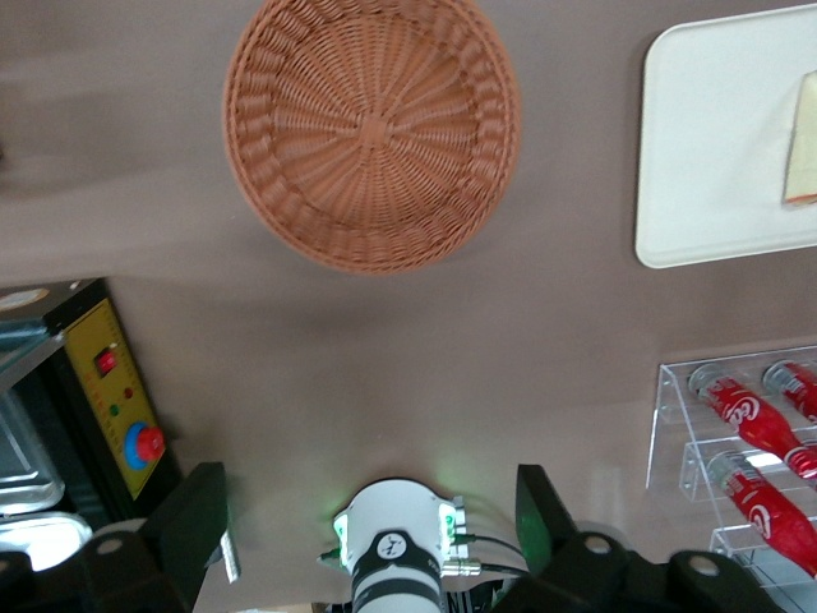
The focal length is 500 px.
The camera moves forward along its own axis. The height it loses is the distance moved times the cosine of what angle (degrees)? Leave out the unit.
24
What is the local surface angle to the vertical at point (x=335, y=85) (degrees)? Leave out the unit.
88
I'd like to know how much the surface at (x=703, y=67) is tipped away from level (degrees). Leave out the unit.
1
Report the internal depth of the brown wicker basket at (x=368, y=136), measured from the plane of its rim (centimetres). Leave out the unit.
4.7
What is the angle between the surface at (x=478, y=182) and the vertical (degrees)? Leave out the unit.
34
